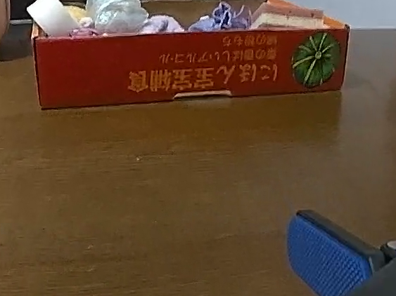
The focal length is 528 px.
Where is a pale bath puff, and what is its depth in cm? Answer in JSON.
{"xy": [114, 7], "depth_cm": 53.9}
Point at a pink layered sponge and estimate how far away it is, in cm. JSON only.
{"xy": [290, 18], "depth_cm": 52.8}
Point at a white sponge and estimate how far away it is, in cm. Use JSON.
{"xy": [53, 12], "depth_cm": 51.6}
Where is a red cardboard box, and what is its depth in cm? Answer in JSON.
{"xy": [188, 70], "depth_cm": 50.1}
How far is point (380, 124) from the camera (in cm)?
44.2
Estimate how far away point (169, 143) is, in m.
0.420
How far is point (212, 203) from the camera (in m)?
0.326
